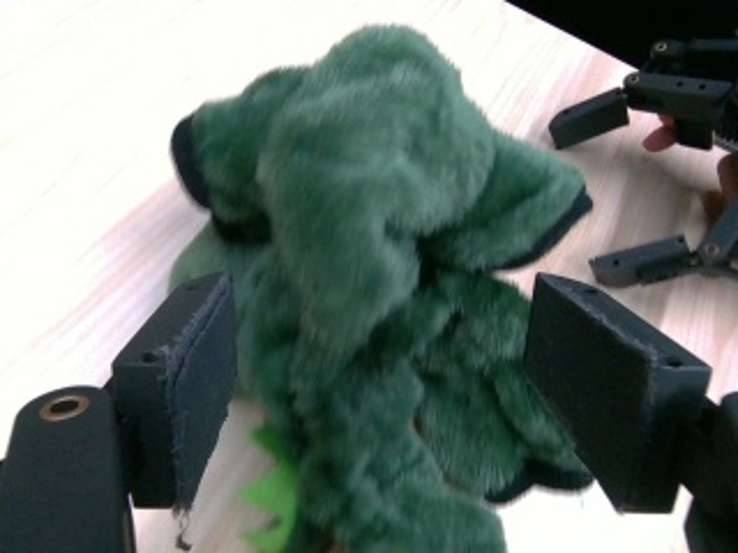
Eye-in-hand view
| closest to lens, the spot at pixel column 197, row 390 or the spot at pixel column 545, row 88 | The spot at pixel column 197, row 390 |
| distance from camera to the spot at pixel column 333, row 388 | 14.9 centimeters |
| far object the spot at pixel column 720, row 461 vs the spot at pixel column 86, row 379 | The spot at pixel column 86, row 379 |
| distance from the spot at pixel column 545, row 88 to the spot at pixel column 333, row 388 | 27.7 centimeters |
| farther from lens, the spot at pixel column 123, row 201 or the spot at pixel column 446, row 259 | The spot at pixel column 123, row 201 |
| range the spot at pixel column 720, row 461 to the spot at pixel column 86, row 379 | 18.8 centimeters |
